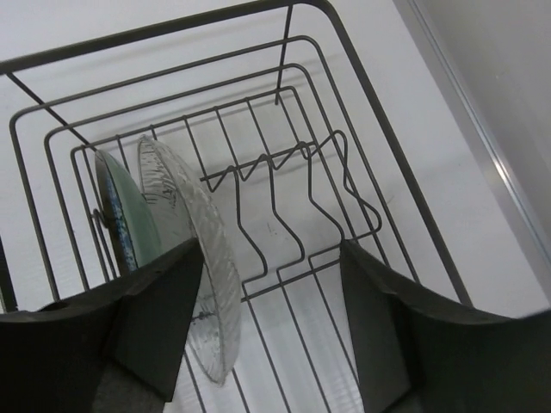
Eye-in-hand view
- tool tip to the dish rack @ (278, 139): 20.4cm
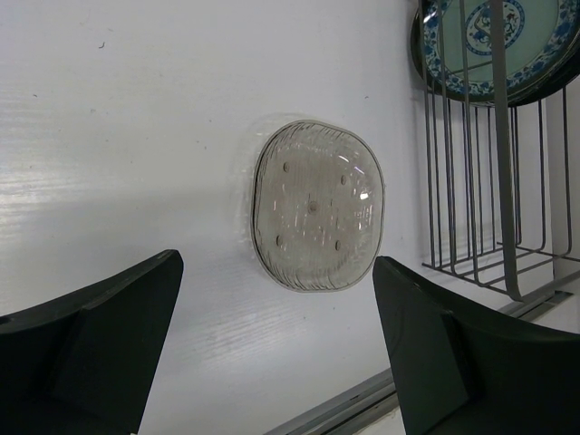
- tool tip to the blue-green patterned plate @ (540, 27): 35.8cm
